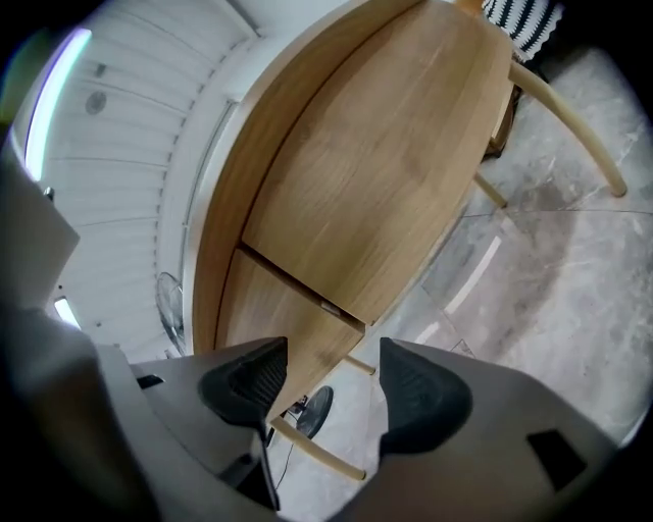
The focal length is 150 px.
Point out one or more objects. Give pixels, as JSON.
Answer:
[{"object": "smaller panel", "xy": [268, 312]}]

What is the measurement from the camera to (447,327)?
1.405 feet

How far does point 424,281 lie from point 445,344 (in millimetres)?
474

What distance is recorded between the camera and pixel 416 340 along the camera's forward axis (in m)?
0.54

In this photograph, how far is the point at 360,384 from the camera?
690 mm

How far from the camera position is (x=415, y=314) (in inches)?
26.76

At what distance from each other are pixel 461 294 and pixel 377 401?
1.775 ft

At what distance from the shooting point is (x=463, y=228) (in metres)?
0.72

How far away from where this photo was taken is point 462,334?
1.133ft

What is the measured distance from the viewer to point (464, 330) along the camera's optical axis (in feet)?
1.14

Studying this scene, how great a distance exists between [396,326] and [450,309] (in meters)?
0.37

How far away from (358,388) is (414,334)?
0.43 meters

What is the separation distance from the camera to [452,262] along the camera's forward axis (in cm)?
64.5

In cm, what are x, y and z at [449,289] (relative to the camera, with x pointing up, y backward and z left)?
(-12.0, -55.0, -51.3)

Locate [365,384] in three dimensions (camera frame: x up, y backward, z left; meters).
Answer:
(-0.633, -0.651, -0.192)
